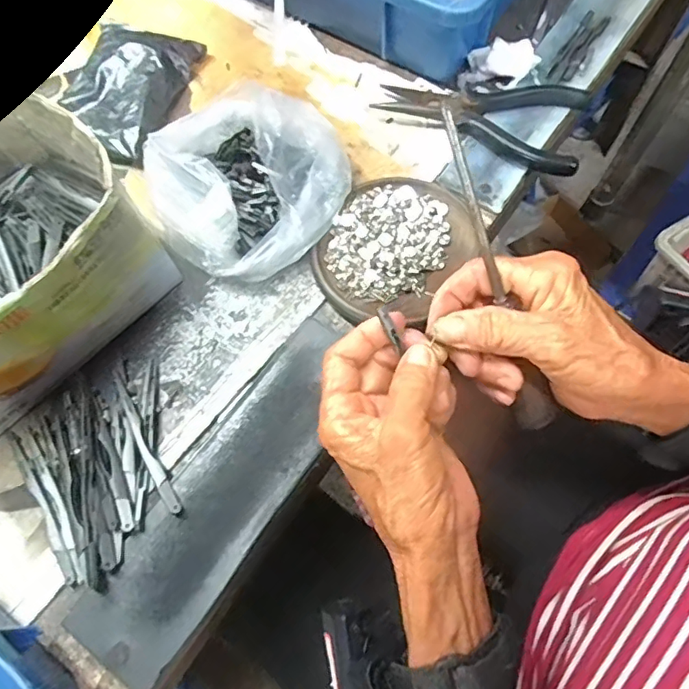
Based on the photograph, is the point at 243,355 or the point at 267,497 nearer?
the point at 267,497

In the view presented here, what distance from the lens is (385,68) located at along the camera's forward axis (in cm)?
43.8

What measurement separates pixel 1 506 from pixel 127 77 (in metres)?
0.324

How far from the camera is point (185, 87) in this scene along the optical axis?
0.441 metres

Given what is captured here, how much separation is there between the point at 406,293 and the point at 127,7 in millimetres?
367

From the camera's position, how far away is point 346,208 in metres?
0.372

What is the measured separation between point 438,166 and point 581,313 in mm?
190

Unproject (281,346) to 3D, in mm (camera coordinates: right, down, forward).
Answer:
(-39, 1, 339)

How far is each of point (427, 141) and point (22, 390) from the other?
1.061 feet

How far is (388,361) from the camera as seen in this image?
0.290m

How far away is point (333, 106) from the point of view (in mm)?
430

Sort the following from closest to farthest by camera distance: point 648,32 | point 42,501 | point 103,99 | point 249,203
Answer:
point 42,501 < point 249,203 < point 103,99 < point 648,32

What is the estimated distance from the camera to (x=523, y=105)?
1.326 ft

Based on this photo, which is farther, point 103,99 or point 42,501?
point 103,99

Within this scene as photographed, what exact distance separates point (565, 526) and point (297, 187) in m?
0.303

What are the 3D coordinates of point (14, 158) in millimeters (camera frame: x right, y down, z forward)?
(-218, -123, 357)

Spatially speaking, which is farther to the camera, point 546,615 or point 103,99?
point 103,99

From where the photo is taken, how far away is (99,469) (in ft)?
0.996

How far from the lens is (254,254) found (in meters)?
0.347

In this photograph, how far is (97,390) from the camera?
33.9 centimetres

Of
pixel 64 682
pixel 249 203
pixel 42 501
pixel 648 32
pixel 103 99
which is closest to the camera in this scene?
pixel 64 682

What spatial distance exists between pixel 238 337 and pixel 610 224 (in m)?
0.927

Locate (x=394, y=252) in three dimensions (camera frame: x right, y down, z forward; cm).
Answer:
(3.3, -6.1, 35.7)
